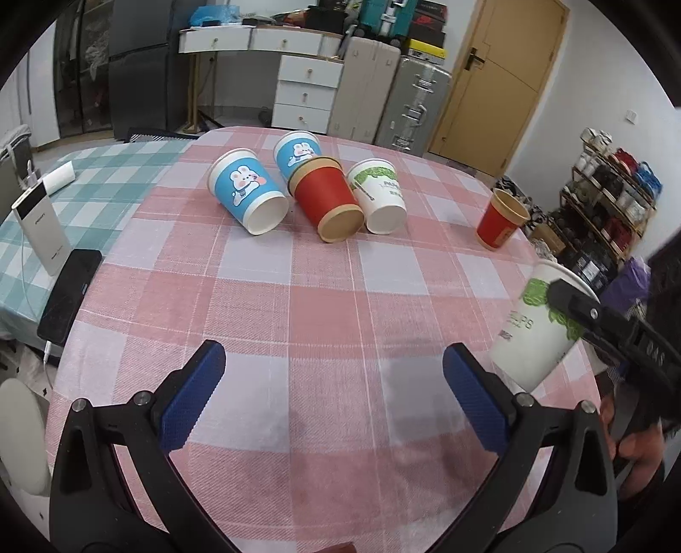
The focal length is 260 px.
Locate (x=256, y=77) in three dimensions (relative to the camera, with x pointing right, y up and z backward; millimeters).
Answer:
(-587, 1450, -1540)

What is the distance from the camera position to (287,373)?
0.642 feet

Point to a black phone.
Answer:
(70, 296)

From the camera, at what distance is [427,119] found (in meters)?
1.396

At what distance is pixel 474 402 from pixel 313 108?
1681 mm

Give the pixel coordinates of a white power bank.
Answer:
(40, 232)

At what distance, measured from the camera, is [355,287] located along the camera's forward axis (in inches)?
10.66

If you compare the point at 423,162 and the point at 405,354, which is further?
the point at 423,162

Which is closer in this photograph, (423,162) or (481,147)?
(423,162)

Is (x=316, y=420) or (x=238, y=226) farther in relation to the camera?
(x=238, y=226)

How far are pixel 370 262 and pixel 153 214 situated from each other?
0.283m

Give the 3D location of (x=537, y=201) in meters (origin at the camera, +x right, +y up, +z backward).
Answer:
(1.910, 0.618, -1.848)

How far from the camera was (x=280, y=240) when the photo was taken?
29.3 centimetres

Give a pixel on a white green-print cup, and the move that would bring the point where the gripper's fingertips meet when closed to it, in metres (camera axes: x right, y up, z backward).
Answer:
(378, 196), offset (0.055, 0.121, -0.175)

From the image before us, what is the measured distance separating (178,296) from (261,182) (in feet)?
0.472

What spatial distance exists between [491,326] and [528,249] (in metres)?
0.292

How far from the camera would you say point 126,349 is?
16.5 centimetres

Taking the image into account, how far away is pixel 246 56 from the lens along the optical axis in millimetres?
1393

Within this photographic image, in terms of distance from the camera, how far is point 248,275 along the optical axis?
250 millimetres

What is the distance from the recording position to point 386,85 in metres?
1.268
